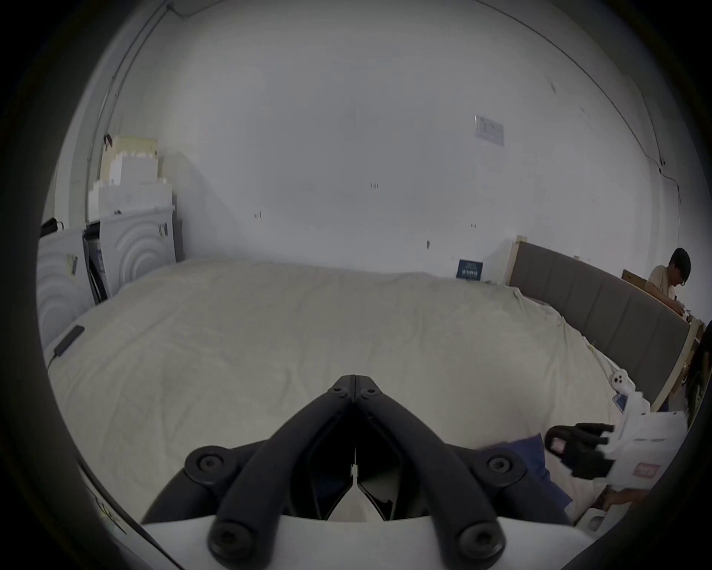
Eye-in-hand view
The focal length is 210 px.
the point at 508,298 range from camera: 34 inches
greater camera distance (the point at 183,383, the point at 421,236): The point at 421,236
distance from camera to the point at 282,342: 18 inches
